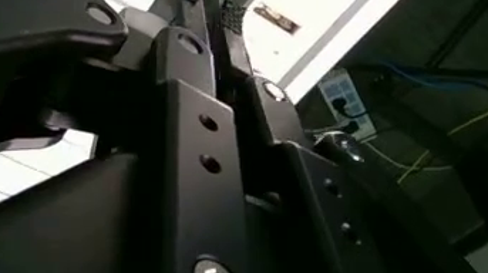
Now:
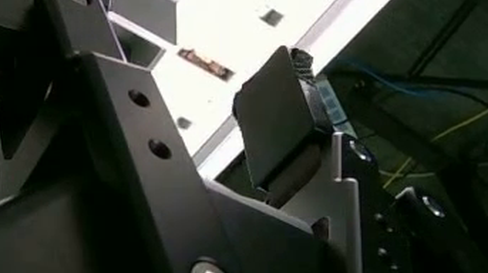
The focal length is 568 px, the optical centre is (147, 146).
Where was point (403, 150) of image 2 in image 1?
[421, 143]
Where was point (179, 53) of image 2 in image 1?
[255, 9]
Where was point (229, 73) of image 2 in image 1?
[295, 27]
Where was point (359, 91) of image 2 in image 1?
[378, 85]
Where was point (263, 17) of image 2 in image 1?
out of view
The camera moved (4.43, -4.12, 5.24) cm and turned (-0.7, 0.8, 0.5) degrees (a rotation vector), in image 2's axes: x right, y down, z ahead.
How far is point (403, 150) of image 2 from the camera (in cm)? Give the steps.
Same point in image 1: (421, 143)
Lens distortion: small
Without the rotation = (421, 143) rotated by (0.7, -0.8, -0.5) degrees = (411, 134)
Shift in y = 134 − 150 = -16 px
Pixels from centre = 134 − 146 = -12 px
Depth = (focal length × move down − pixels from centre × move ahead) / shift = (568 × (-4.12) − (-12) × 5.24) / (-16) = (-2340.16 − (-62.88)) / (-16) = -2277.28 / (-16) = 142.3 cm
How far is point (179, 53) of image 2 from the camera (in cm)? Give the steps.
Same point in image 1: (255, 9)
Lens distortion: small
Without the rotation = (255, 9) rotated by (0.7, -0.8, -0.5) degrees = (246, 1)
Shift in x = 246 − 179 = 67 px
Pixels from centre = 246 − 147 = 99 px
Depth = (focal length × move right − pixels from centre × move ahead) / shift = (568 × 4.43 − 99 × 5.24) / 67 = (2516.24 − 518.76) / 67 = 1997.48 / 67 = 29.8 cm
